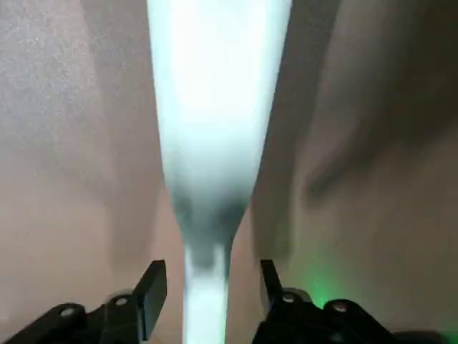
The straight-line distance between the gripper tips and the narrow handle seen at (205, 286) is 1.9 centimeters.
